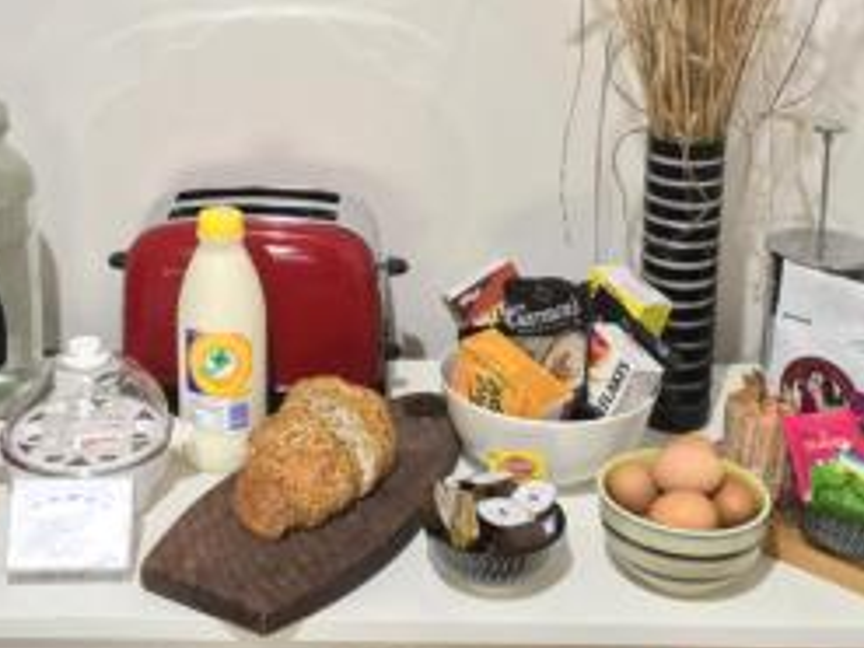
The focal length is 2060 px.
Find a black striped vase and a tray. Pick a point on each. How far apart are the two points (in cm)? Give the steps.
Black striped vase: at (683, 267), depth ≈ 180.0 cm
Tray: at (306, 555), depth ≈ 159.4 cm
Difference in the image plane ≈ 38.4 cm
Depth difference = 180.0 − 159.4 = 20.6 cm
Total distance = √(difference in the image plane² + depth difference²) = √(38.4² + 20.6²) = 43.6 cm
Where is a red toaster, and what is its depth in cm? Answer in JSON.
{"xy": [292, 271], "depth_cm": 177.7}
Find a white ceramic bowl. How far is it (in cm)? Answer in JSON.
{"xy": [547, 436], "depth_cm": 168.6}
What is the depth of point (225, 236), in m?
1.710
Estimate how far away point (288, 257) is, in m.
1.778
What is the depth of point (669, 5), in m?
1.772
